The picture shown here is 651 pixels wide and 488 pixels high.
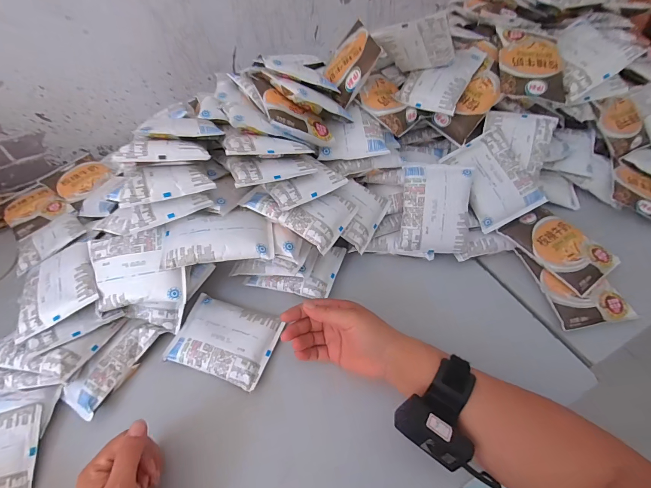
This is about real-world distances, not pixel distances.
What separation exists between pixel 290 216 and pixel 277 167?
6.0 centimetres

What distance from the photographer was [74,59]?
58.4 centimetres

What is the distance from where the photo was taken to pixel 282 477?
0.34 meters

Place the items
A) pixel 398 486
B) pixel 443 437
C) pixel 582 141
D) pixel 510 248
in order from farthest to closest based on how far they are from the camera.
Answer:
pixel 582 141 > pixel 510 248 > pixel 398 486 > pixel 443 437

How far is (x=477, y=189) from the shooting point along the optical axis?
0.47 m

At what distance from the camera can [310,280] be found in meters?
0.45

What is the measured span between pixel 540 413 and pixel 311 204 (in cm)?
32.2

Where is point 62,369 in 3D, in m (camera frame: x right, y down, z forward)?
(-0.295, 0.141, 0.370)

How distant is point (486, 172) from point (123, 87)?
2.260ft

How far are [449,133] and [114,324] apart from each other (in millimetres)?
548

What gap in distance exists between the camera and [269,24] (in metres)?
0.70

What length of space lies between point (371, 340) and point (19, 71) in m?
0.72

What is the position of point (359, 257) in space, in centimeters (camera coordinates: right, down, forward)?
(5.1, 2.0, 49.7)

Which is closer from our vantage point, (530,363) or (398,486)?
(398,486)

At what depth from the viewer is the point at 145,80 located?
2.177 feet

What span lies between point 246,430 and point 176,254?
0.21 metres

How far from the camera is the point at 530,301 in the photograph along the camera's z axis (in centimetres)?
44.3

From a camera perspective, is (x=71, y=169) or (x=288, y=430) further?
(x=71, y=169)

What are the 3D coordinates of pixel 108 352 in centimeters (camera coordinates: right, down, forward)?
(-27.0, 13.5, 40.9)

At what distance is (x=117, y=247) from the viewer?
0.41 m

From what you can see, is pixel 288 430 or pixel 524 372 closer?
pixel 288 430

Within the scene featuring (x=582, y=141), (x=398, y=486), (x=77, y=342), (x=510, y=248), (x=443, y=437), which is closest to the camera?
(x=443, y=437)

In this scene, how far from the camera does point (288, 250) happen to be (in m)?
0.41
